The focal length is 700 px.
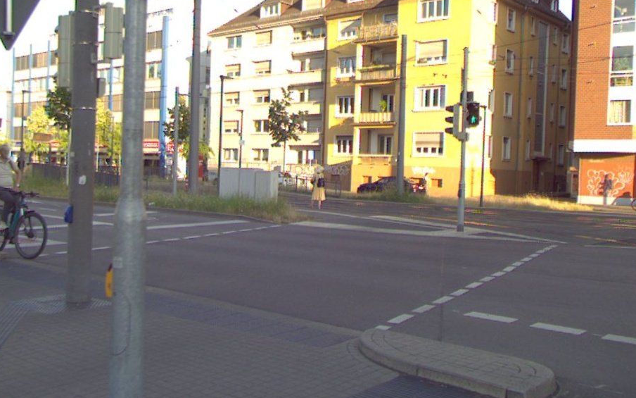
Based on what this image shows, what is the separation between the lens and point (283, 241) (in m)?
14.0

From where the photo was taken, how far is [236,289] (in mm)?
8677

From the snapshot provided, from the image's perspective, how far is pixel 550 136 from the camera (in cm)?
6169

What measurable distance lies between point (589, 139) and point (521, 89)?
9.72 metres

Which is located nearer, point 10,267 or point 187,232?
point 10,267

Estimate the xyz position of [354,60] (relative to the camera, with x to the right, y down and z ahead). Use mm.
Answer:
(3328, -12304, 65061)

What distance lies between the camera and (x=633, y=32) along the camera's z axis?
148 feet

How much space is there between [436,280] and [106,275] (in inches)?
179

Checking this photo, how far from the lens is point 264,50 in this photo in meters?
66.9

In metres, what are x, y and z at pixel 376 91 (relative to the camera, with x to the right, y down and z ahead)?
(4.82, -8.66, 59.04)

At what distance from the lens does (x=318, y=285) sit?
29.7 feet

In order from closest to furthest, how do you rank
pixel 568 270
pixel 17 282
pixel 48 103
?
pixel 17 282, pixel 568 270, pixel 48 103

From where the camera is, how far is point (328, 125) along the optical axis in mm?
62261

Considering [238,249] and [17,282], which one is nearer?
[17,282]

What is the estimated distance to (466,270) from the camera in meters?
11.0

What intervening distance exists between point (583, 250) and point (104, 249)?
9.10 meters

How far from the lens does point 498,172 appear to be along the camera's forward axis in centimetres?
5490

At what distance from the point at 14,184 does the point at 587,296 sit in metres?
8.96

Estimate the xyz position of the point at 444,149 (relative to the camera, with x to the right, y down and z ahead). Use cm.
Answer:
(918, -351, 5262)

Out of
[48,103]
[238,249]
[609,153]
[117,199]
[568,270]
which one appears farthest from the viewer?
[609,153]

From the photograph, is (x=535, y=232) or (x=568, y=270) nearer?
(x=568, y=270)

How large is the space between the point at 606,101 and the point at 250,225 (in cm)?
3540

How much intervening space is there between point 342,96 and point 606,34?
24.1m
